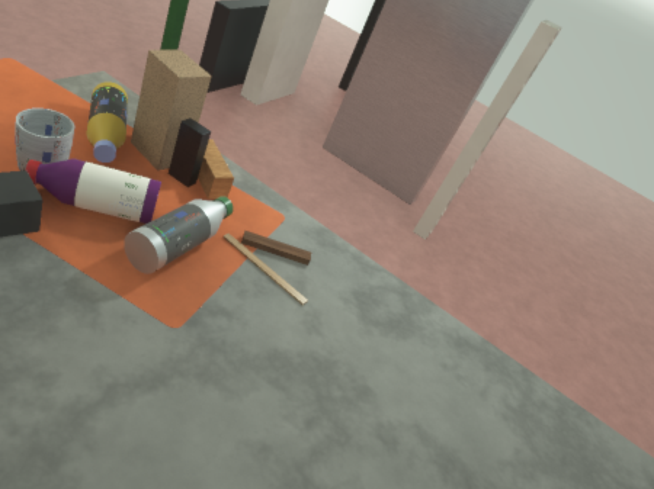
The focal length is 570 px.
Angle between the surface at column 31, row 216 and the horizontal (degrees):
90
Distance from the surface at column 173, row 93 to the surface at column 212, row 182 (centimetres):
13.6
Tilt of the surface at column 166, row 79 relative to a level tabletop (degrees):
89
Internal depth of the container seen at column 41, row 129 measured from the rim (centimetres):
6.4
